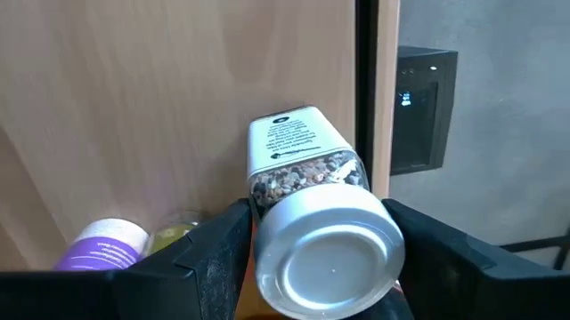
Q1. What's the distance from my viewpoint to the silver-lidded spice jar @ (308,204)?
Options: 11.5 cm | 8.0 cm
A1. 8.0 cm

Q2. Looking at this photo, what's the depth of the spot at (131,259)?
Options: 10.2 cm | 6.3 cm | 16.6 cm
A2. 16.6 cm

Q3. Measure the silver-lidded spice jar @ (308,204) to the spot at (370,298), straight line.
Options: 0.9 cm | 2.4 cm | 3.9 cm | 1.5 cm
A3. 3.9 cm

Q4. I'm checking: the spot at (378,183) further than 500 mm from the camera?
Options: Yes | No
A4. No

